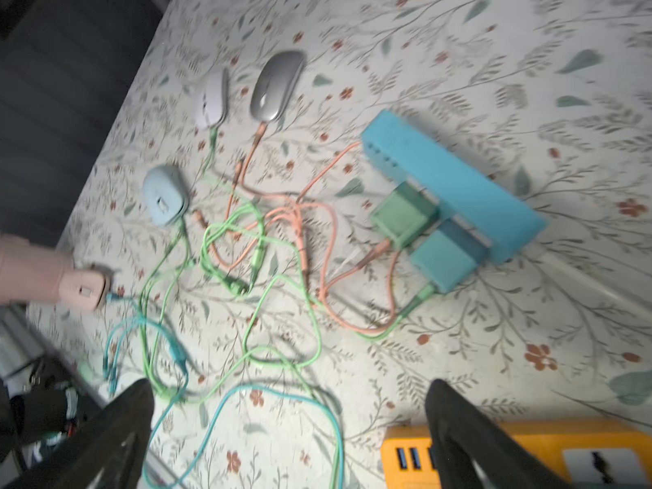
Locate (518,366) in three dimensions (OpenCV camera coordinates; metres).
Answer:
(0.146, 0.087, 0.233)

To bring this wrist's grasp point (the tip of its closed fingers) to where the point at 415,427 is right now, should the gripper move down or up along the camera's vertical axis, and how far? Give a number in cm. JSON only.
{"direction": "down", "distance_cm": 9.0}

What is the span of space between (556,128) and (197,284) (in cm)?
41.2

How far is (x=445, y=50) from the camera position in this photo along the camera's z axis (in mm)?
325

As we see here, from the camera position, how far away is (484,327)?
246mm

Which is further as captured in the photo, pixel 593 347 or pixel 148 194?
pixel 148 194

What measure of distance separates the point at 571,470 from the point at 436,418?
0.161 metres

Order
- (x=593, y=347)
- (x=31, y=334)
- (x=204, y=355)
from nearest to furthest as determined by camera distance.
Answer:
(x=593, y=347) → (x=204, y=355) → (x=31, y=334)

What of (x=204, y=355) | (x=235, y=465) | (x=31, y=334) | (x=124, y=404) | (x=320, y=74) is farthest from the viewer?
(x=31, y=334)

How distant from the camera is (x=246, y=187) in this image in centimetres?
36.4

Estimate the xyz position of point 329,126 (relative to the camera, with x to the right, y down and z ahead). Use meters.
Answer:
(0.002, -0.140, 0.349)

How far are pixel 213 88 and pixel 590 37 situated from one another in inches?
17.34

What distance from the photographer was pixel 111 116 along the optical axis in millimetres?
563

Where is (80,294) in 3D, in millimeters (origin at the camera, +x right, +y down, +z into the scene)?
(-376, 71, 376)

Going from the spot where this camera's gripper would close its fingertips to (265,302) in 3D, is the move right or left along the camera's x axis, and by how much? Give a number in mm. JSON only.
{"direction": "left", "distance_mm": 60}

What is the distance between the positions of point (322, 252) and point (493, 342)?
16.7cm

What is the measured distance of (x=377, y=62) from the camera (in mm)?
351

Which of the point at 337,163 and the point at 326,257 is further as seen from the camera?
the point at 337,163

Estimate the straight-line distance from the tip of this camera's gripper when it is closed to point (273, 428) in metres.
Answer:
0.221

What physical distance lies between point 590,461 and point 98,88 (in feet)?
2.791

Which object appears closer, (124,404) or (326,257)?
(124,404)

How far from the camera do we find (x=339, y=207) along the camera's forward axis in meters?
0.315

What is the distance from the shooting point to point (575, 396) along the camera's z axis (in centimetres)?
21.9

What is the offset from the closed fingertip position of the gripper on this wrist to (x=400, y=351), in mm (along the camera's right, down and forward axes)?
(77, 40, 163)

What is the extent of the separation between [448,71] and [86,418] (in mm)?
613

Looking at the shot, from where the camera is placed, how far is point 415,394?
24.7cm

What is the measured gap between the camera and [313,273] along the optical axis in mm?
303
